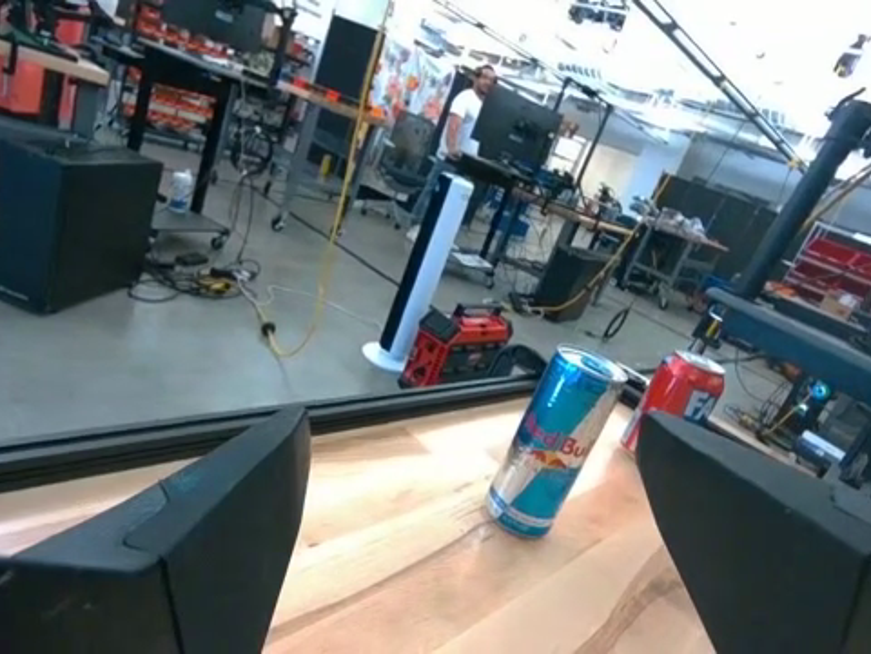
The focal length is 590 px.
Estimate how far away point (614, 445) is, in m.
0.632
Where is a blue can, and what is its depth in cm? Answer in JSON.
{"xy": [552, 445], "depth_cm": 39.2}
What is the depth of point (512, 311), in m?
4.350
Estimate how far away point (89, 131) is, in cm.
249.8
